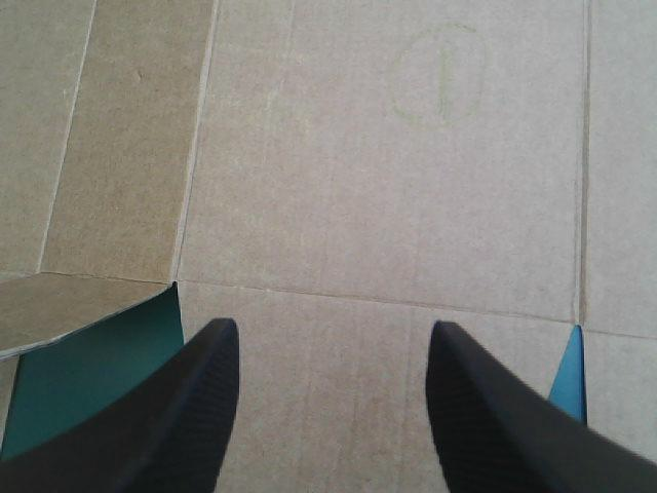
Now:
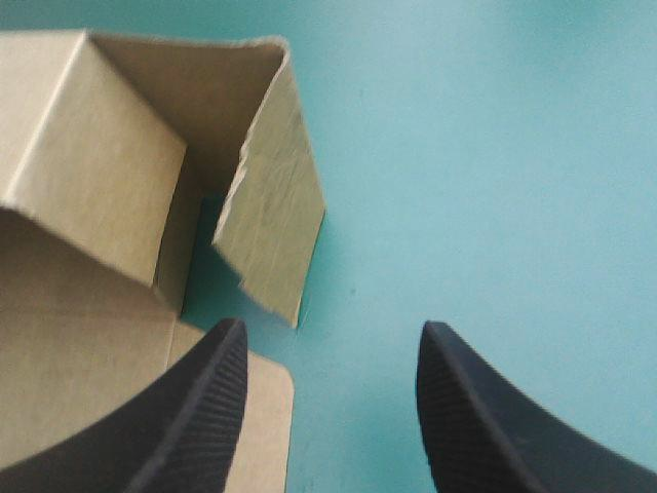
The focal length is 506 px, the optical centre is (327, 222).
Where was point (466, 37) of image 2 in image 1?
out of view
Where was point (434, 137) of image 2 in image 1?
out of view
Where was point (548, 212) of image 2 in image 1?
out of view
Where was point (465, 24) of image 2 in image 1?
out of view
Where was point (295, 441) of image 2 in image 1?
hidden
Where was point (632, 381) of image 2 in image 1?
out of view
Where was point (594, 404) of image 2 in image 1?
out of view
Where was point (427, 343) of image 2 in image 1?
on the gripper
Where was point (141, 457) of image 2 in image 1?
on the gripper
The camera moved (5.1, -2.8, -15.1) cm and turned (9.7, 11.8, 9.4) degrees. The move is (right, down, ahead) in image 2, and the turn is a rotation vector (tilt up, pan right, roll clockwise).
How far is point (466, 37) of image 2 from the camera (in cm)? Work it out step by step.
In image 1: out of view, so can't triangulate
Depth by eye: about 45.1 cm
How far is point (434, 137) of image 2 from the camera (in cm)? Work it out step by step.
In image 1: out of view, so can't triangulate
Depth by eye: about 42.2 cm
